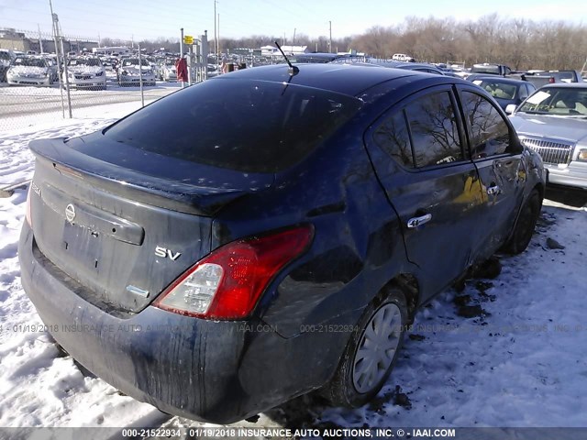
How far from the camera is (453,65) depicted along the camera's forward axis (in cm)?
4872

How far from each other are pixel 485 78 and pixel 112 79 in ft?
80.1

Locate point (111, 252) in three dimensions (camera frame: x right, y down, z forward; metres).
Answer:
(-0.79, 0.14, 2.04)

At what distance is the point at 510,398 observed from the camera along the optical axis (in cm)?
271

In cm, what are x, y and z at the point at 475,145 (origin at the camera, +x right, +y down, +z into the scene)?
(129, -53, 335)

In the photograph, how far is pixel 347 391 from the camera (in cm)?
243

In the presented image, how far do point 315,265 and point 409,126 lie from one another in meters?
1.18

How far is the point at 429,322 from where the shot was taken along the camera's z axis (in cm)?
351

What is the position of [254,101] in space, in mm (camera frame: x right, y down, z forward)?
(-228, -696, 2766)

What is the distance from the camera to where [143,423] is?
2436 millimetres

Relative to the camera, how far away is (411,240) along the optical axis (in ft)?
8.45

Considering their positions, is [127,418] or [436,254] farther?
[436,254]

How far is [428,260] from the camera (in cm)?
282

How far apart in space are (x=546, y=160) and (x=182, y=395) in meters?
6.69

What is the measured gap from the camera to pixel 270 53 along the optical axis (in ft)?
105

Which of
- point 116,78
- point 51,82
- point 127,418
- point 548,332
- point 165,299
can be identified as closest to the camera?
point 165,299

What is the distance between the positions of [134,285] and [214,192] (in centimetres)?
52

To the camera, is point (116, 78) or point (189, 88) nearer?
point (189, 88)

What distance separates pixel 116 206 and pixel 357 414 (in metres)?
1.67

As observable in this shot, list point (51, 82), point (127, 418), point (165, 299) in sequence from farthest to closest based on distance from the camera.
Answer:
point (51, 82), point (127, 418), point (165, 299)

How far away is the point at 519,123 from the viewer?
300 inches

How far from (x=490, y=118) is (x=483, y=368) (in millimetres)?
1912
